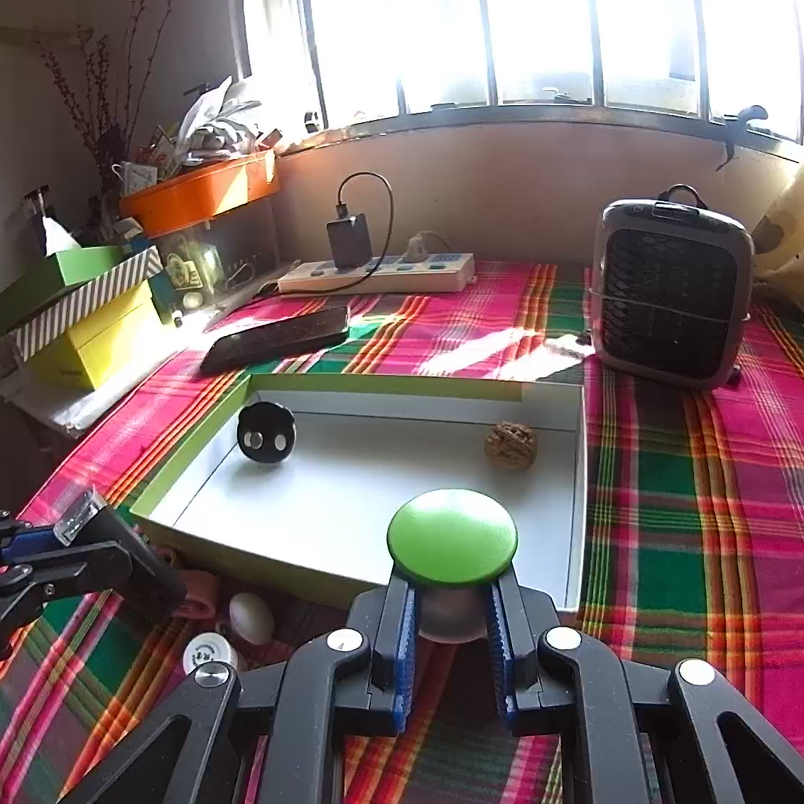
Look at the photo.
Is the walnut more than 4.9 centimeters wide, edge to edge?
No.
